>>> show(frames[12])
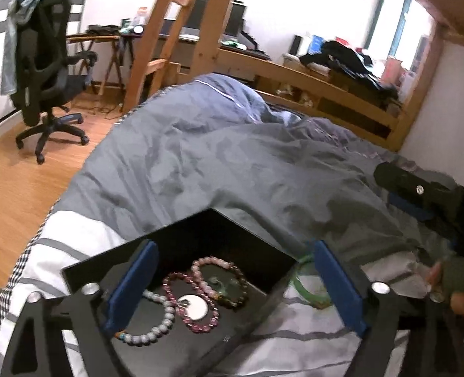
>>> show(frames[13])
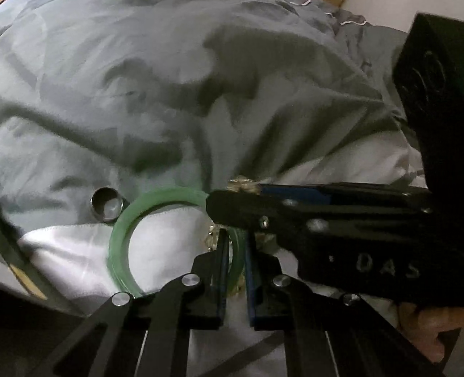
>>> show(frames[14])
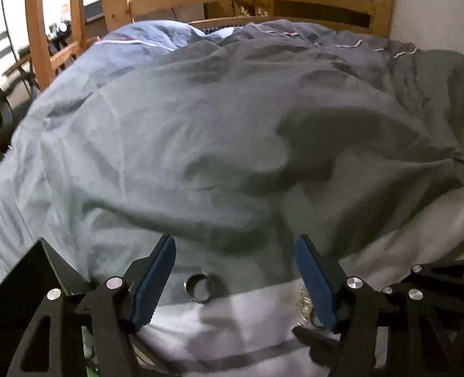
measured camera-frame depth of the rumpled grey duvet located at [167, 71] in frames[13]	0.131 metres
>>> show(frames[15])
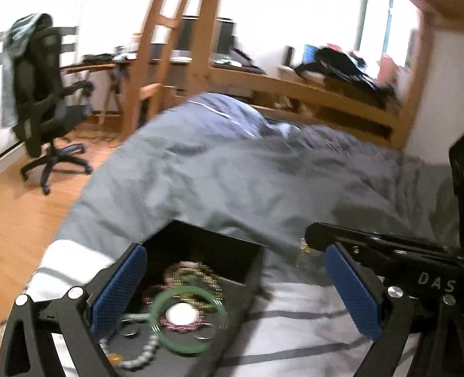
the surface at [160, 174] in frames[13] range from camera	0.132 metres
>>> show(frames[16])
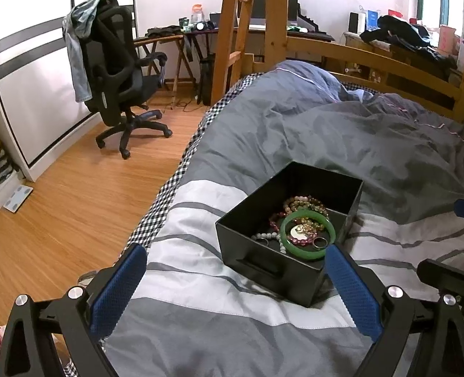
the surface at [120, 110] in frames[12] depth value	1.774 metres
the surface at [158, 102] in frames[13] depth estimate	0.133 metres
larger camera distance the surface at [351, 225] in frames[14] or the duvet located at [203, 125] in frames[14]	The duvet located at [203, 125] in frames[14]
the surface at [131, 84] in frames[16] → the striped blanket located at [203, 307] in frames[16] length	1.361 metres
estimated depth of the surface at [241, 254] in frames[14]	0.153 metres
